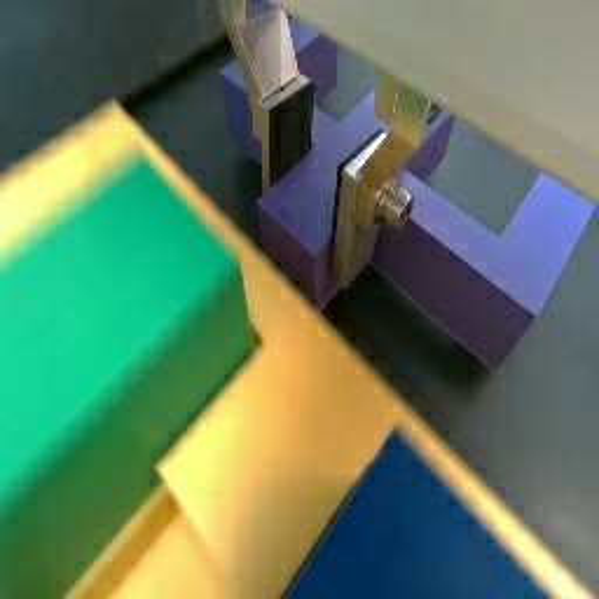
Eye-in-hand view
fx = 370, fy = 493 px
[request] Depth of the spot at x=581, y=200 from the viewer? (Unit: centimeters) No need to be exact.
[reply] 13 centimeters
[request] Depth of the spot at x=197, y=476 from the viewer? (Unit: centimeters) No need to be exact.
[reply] 8 centimeters
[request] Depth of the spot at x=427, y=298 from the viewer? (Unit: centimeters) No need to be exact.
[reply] 14 centimeters
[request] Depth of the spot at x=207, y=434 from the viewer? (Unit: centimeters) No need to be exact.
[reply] 8 centimeters
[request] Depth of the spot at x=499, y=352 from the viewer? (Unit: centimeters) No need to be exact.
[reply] 13 centimeters
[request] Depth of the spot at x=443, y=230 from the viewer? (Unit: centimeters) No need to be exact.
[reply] 13 centimeters
